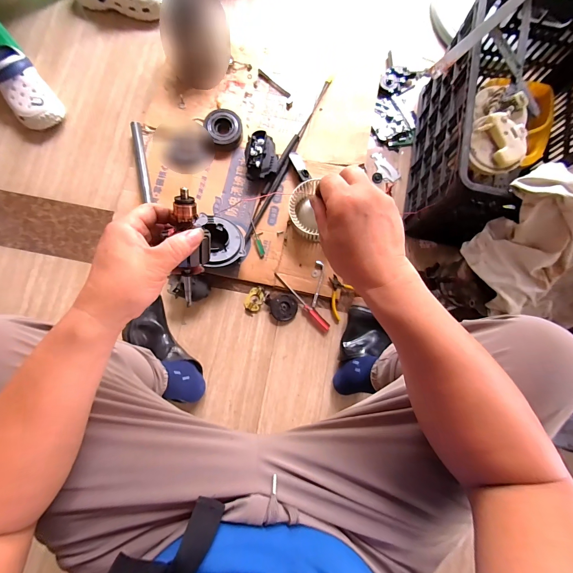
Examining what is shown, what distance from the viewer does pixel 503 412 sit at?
25.6 cm

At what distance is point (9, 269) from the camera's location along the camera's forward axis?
0.784m

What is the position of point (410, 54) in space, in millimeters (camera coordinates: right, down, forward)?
(368, -689, 888)

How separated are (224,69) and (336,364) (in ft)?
2.925

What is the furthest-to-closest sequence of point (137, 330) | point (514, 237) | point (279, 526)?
point (137, 330) → point (514, 237) → point (279, 526)

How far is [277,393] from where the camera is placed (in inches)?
29.70

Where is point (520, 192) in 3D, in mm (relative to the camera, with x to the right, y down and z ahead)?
(420, -169, 537)

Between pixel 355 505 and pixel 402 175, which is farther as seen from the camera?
pixel 402 175

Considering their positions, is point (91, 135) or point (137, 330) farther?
point (91, 135)

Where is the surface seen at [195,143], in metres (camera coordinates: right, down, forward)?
(-0.259, -0.410, 0.855)

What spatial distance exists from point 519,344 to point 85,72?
4.152 ft

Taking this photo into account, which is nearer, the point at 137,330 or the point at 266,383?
the point at 137,330

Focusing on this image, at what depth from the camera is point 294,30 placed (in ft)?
3.070

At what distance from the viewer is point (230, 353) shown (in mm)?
762

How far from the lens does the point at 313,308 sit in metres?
0.774

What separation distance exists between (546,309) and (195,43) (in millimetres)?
1161

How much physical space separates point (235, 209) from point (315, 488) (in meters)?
0.668

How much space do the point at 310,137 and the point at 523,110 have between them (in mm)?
487

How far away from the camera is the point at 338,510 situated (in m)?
0.357

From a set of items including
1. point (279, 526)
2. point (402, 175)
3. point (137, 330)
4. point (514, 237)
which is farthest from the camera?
point (402, 175)

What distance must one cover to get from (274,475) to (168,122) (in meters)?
0.918

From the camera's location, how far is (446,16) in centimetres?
94.9

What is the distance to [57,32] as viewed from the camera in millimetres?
943
